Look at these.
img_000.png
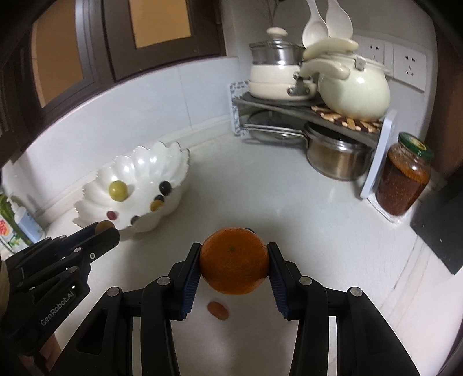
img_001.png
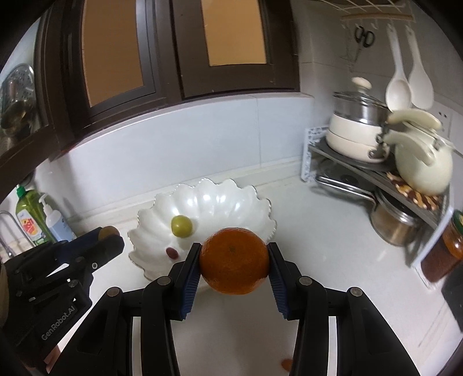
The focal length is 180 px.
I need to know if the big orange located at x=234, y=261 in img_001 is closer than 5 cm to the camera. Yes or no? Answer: No
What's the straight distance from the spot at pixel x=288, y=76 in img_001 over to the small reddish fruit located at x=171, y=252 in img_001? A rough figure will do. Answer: 57 cm
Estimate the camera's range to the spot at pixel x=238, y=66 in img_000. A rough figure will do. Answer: 43 cm
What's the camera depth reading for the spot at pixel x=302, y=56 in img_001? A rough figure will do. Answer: 38 cm
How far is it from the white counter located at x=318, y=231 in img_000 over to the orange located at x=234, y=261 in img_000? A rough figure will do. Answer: 21 cm
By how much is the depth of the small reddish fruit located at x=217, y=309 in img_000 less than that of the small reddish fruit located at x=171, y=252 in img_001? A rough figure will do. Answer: 14 cm
